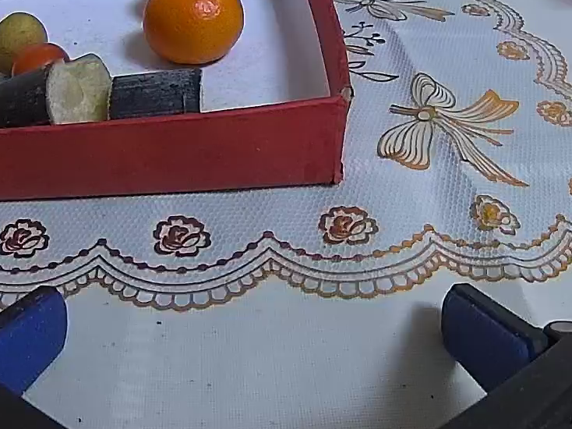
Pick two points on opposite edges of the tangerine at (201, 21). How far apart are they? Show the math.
Real size ≈ 4.4 cm
Edges: (143, 21), (243, 21)
Size in the image = 243 - 143 = 100 px
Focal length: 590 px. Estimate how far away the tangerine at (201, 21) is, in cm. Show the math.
Distance = focal length * real size / size in the image = 590 * 4.4 / 100 = 26.0 cm
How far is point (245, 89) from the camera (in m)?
0.243
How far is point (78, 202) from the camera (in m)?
0.191
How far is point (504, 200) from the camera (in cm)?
19.1
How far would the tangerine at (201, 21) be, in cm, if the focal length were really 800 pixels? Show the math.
Distance = focal length * real size / size in the image = 800 * 4.4 / 100 = 35.2 cm
